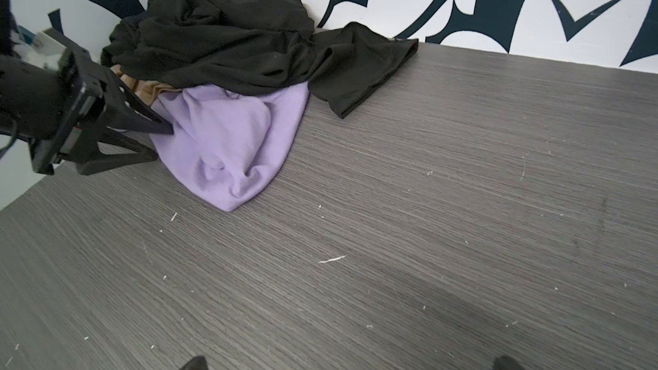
Q1. In which vertical direction, as seen in the image, should the gripper move to get closer to the black cloth near (243,44)?
(1) down
(2) up
A1. (2)

Q2. The tan-orange cloth near (146,89) is the goal: which vertical direction on screen gets the lilac cloth near (223,153) there?
(1) down
(2) up
A2. (2)

Q3. Is the hand placed to the right of the tan-orange cloth near (146,89)?
(1) Yes
(2) No
A3. (1)

Q4. Will the fingertips go beyond the lilac cloth near (223,153) if the gripper is pushed forward 30 centimetres?
(1) No
(2) Yes
A4. (2)

Q5. For the lilac cloth near (223,153) to come in line with the fixed gripper, does it have to move right?
(1) No
(2) Yes
A5. (2)

